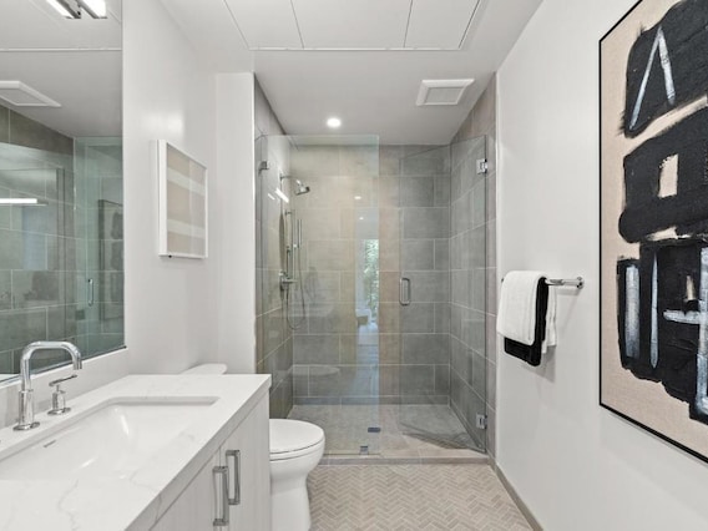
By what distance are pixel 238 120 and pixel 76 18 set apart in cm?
123

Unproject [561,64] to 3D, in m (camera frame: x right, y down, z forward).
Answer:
(0.86, -0.84, 1.75)

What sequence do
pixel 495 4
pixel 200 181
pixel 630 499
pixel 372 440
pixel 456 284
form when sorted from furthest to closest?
pixel 456 284 → pixel 372 440 → pixel 200 181 → pixel 495 4 → pixel 630 499

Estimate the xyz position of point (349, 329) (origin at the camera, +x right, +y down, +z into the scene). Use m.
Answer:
(-0.03, 0.45, 3.02)

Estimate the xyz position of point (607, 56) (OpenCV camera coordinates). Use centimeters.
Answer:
(83, -68, 137)

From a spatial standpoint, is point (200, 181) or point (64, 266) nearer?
point (64, 266)

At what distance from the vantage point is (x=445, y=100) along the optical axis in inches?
115

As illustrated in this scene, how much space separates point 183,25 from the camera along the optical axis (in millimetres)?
2166

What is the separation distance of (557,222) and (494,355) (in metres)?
1.14

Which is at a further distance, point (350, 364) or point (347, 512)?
point (350, 364)

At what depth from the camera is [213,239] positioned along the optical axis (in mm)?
2667

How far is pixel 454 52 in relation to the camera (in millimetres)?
2367

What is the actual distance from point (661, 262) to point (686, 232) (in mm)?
115

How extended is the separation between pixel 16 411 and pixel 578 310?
182 centimetres

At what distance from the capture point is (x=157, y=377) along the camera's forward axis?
1627mm

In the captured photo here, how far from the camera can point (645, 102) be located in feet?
3.88

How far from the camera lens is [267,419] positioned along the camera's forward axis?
1.61 metres

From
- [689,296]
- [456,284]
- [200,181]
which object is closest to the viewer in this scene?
[689,296]

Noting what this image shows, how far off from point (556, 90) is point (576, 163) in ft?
1.31

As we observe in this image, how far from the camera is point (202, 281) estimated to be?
245 centimetres

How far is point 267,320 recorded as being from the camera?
9.44 feet

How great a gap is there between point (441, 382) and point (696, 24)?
10.7 ft

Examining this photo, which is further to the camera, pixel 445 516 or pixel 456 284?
pixel 456 284
